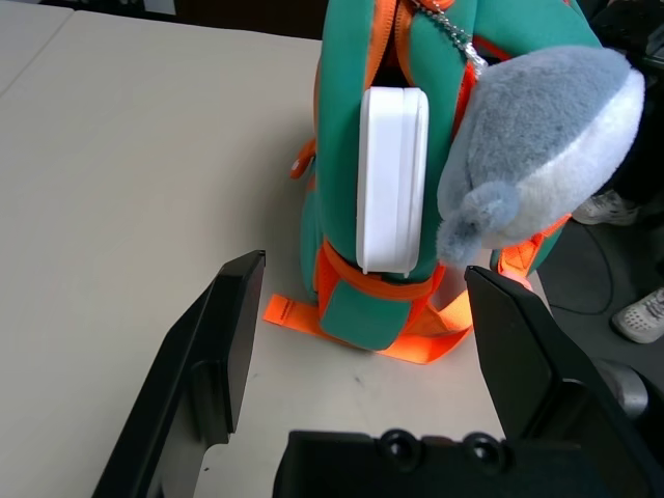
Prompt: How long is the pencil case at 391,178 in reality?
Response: about 85 millimeters

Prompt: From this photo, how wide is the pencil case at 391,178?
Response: about 29 millimeters

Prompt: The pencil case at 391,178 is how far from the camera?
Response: about 183 millimeters

